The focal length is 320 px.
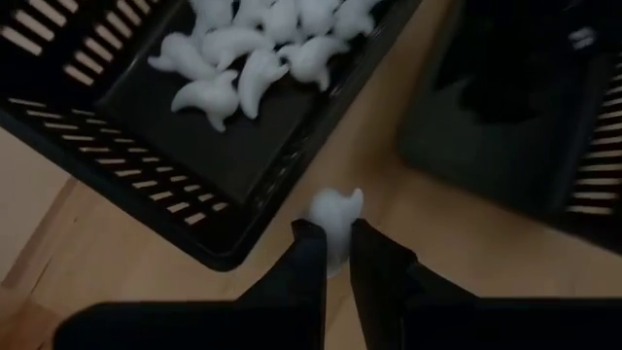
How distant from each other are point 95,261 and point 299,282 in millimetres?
126

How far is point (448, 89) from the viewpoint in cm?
15.4

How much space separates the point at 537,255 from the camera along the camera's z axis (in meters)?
0.152

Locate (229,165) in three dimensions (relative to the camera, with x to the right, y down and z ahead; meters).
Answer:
(-0.038, -0.006, 0.145)

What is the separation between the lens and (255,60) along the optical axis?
5.54 inches

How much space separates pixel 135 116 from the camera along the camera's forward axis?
0.143 m

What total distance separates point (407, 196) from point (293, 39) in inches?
3.56

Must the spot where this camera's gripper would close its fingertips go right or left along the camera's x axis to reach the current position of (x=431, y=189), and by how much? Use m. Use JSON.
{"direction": "right", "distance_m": 0.047}

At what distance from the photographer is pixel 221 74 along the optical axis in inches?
5.58

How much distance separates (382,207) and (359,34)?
8.2cm

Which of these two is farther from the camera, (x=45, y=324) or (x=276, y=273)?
(x=45, y=324)

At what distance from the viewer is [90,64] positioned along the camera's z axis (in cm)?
13.8

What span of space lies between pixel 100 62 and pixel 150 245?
84 mm

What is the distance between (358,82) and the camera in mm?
105

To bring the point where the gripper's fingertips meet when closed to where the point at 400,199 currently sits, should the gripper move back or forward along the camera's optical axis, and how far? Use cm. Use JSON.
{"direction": "forward", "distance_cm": 4.1}

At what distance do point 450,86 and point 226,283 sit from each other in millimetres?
142

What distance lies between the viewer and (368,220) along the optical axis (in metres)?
0.149

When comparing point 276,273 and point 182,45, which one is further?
point 182,45

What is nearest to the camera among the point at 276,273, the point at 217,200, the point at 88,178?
the point at 276,273

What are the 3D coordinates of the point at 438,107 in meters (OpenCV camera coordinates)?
(0.061, -0.034, 0.153)

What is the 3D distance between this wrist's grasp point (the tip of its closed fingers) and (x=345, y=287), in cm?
4.9

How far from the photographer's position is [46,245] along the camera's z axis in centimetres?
14.1

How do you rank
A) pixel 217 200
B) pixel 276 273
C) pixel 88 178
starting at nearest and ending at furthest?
pixel 276 273 → pixel 88 178 → pixel 217 200

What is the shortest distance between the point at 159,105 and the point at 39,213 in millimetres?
73

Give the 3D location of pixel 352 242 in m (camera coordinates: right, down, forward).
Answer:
(0.011, 0.019, 0.092)

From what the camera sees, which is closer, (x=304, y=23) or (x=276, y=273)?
(x=276, y=273)

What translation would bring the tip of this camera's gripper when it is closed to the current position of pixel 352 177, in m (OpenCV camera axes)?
(0.008, -0.019, 0.040)
